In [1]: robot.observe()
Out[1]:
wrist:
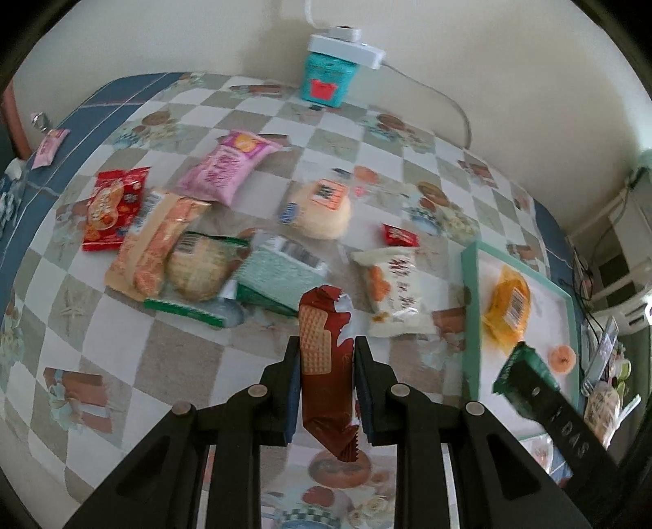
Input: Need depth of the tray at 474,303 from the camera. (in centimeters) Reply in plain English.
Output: The depth of the tray at 474,303 is 22.5 centimeters.
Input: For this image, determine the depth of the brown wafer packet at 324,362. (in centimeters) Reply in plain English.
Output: The brown wafer packet at 324,362 has a depth from the camera of 10.3 centimeters.
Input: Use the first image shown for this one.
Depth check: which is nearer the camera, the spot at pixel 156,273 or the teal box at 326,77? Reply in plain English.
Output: For the spot at pixel 156,273 versus the teal box at 326,77, closer to the camera is the spot at pixel 156,273.
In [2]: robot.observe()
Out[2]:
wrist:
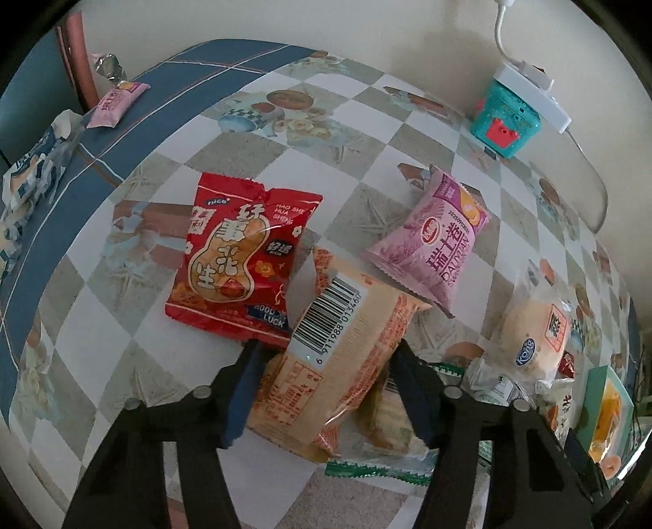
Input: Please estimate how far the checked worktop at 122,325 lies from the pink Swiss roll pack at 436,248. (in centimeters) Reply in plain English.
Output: Straight-line distance, the checked worktop at 122,325 to the pink Swiss roll pack at 436,248: 19.9 centimeters.
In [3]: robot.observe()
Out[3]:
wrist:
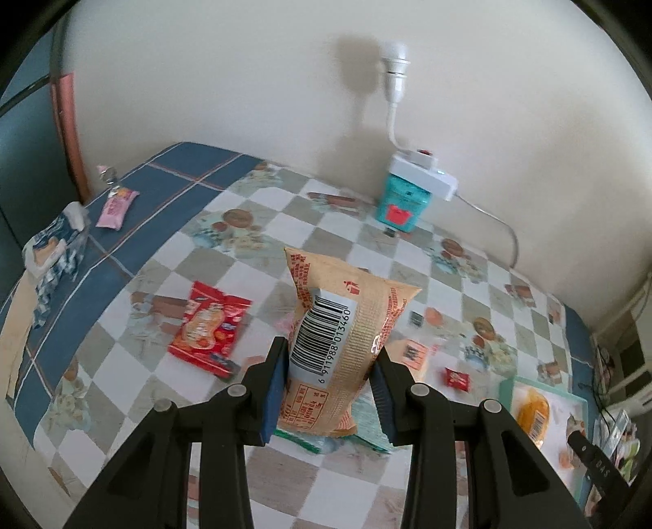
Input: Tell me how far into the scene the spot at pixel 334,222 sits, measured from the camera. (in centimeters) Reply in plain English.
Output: From where the picture was taken, the spot at pixel 334,222 is about 41.1 centimeters away.
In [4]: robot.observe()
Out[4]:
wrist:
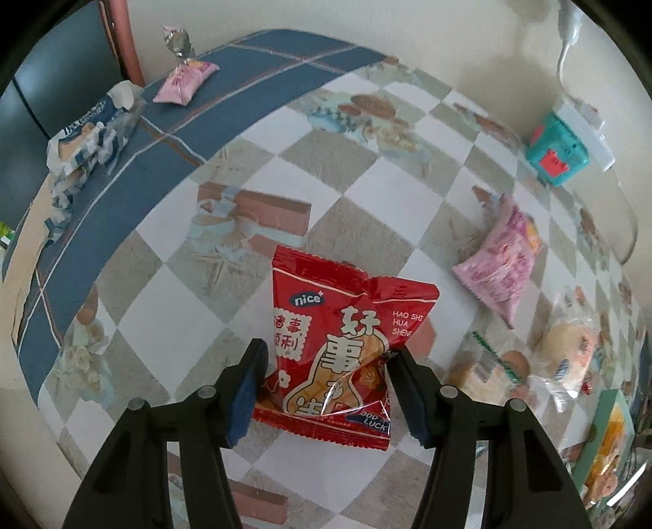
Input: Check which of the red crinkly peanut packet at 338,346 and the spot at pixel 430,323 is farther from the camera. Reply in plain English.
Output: Of the red crinkly peanut packet at 338,346 and the spot at pixel 430,323, the more distant from the viewpoint is the spot at pixel 430,323.
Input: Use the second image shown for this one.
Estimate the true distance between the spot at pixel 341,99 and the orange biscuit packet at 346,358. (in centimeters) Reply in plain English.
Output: Measured point to point, the spot at pixel 341,99 and the orange biscuit packet at 346,358 are 26.9 centimeters apart.
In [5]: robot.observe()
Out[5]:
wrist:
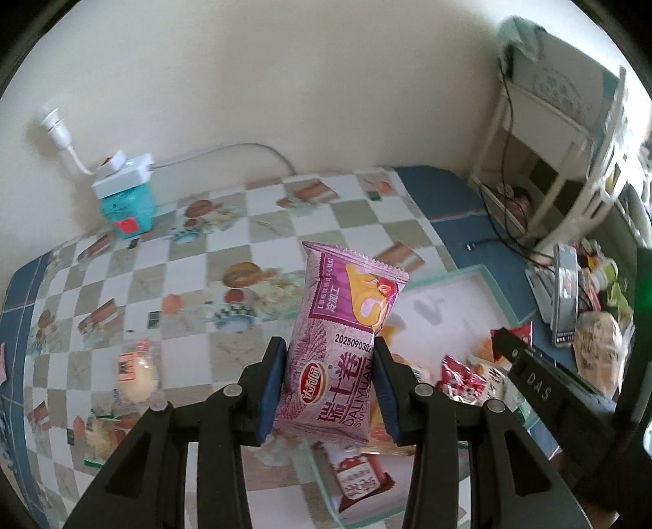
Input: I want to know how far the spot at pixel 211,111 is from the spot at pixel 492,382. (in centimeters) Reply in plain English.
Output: The distance of the spot at pixel 211,111 from the spot at pixel 492,382 is about 52.7 centimeters.
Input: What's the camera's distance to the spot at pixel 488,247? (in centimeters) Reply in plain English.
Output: The spot at pixel 488,247 has a depth from the camera of 37.1 centimeters.
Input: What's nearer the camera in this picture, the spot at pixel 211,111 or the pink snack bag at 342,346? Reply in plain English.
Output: For the spot at pixel 211,111 versus the pink snack bag at 342,346, closer to the camera is the pink snack bag at 342,346.
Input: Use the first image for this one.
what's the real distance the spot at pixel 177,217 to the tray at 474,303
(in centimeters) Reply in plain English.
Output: distance from the spot at pixel 177,217 to the tray at 474,303 is roughly 28.7 centimeters
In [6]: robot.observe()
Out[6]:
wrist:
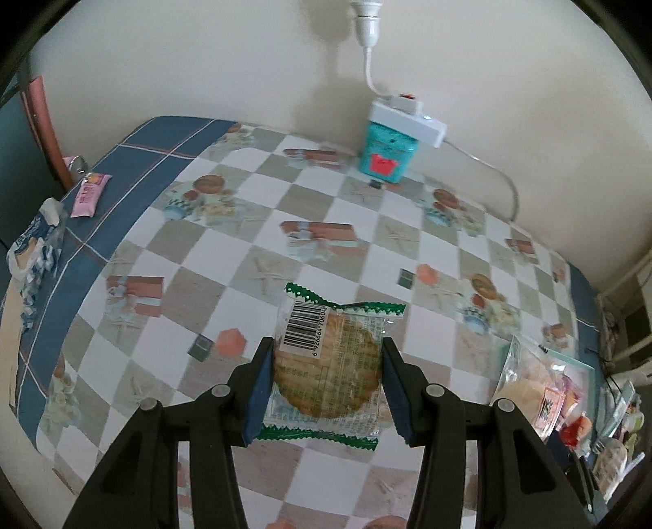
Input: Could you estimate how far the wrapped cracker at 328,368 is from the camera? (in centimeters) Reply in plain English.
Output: The z-distance from the camera to the wrapped cracker at 328,368 is 10.3 centimeters.
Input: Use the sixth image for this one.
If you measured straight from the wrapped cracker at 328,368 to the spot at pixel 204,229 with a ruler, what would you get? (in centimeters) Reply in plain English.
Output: The segment joining the wrapped cracker at 328,368 and the spot at pixel 204,229 has a length of 25.9 centimeters.
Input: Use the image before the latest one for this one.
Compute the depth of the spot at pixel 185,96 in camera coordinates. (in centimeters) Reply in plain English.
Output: Along the camera's viewing axis, the spot at pixel 185,96 is 25.4 centimeters out.
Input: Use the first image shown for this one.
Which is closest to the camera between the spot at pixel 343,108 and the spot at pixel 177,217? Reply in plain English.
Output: When the spot at pixel 343,108 and the spot at pixel 177,217 are compared by distance to the camera, the closer is the spot at pixel 177,217.
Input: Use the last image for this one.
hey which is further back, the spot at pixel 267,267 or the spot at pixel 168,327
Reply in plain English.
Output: Between the spot at pixel 267,267 and the spot at pixel 168,327, the more distant from the lens is the spot at pixel 267,267.
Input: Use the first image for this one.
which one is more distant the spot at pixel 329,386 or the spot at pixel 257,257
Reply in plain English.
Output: Between the spot at pixel 329,386 and the spot at pixel 257,257, the object deeper in the scene is the spot at pixel 257,257.
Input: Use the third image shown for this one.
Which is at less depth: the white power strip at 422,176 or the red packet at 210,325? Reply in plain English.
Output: Out of the white power strip at 422,176 and the red packet at 210,325, closest to the camera is the red packet.
